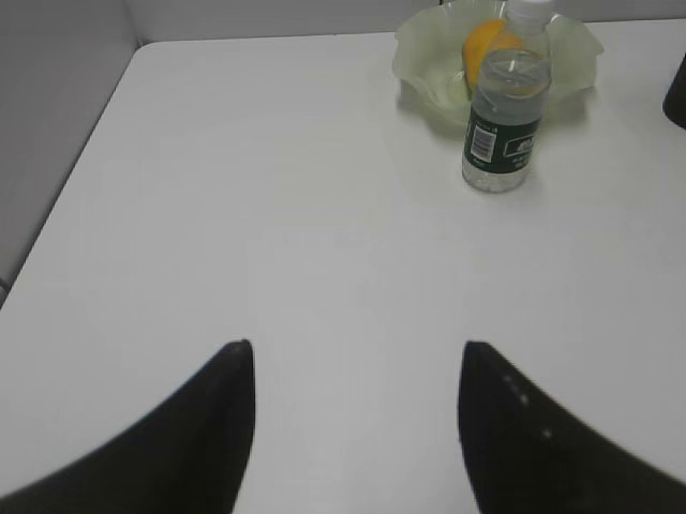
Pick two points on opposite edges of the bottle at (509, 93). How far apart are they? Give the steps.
Real size ≈ 5.4 cm
Opposite edges: (477, 85), (544, 102)
Apparent size = √((544 − 477)² + (102 − 85)²) = 69 px
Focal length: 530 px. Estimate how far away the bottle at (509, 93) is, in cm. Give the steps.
Depth = focal length × real size / apparent size = 530 × 5.4 / 69 = 41.5 cm
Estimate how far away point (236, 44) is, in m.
0.685
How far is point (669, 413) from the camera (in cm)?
33.9
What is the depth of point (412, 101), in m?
0.583
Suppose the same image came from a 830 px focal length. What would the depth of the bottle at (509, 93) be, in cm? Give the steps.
Depth = focal length × real size / apparent size = 830 × 5.4 / 69 = 65.0 cm
